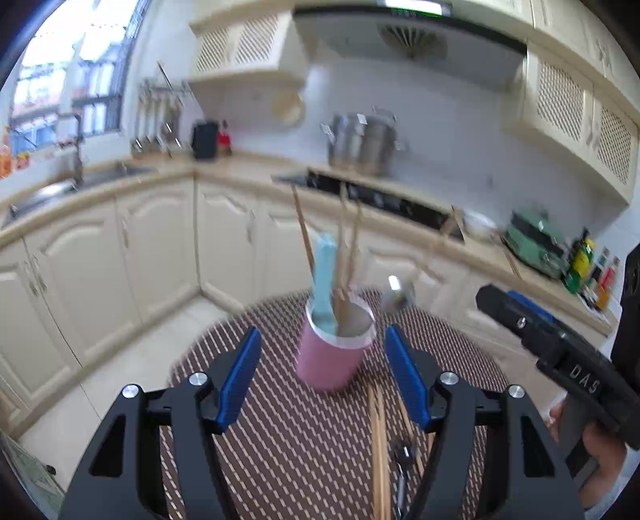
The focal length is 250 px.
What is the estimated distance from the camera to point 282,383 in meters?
0.30

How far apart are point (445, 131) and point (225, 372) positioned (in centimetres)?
132.3

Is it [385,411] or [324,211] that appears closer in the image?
[385,411]

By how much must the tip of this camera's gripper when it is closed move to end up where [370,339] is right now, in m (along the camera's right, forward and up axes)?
(0.052, 0.123, -0.042)

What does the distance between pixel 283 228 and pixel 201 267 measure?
647mm

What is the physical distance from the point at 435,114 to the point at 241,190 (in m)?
1.00

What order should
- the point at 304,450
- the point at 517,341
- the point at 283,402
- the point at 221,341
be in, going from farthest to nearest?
the point at 517,341 > the point at 221,341 > the point at 283,402 > the point at 304,450

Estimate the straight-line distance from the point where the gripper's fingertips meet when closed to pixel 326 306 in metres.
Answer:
0.15

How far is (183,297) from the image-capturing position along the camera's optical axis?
1.23 metres

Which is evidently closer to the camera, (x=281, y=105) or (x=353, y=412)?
(x=353, y=412)

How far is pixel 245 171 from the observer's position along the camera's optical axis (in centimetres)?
104.2

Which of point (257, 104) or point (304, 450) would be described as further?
point (257, 104)

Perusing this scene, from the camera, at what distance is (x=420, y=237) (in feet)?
2.33

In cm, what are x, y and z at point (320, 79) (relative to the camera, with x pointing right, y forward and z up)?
(-1.0, 111.5, 108.3)

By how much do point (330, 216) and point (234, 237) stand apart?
18.89 inches

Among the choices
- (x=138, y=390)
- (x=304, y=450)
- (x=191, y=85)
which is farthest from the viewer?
(x=191, y=85)

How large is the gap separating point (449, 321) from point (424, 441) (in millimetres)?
617

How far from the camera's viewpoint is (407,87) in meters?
0.96

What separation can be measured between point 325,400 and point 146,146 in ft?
5.37

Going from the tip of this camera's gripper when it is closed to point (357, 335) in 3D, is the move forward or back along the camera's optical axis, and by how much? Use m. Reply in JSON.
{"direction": "forward", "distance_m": 0.163}

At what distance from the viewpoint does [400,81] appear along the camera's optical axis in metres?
0.96

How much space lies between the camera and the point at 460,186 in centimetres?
106.2

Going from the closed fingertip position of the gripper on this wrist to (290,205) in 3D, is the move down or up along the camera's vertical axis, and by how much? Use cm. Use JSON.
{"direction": "up", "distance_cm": 26.1}

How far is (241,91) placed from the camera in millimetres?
1315

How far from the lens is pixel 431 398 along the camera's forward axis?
70 millimetres

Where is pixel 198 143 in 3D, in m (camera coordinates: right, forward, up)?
(-0.668, 1.085, 0.670)

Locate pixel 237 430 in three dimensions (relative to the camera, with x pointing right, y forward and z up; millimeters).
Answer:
(-97, 226, -186)
